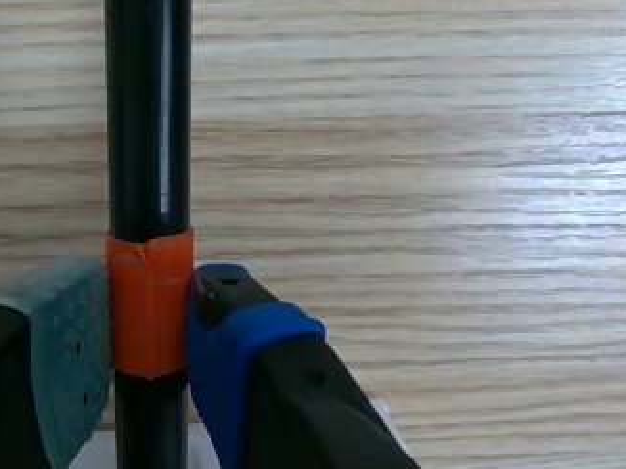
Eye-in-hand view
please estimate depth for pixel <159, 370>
I'd estimate 116 mm.
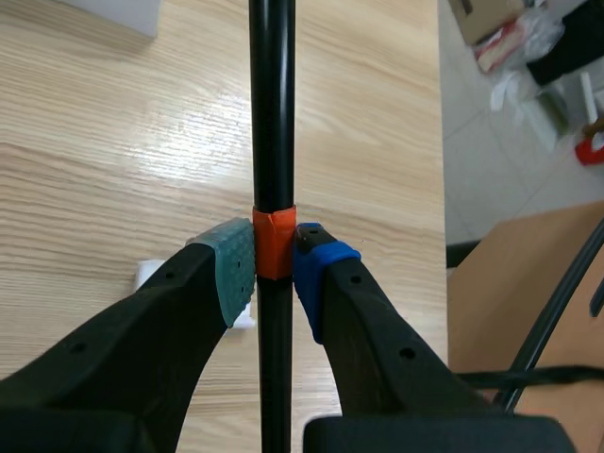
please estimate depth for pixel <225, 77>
I'd estimate 318 mm.
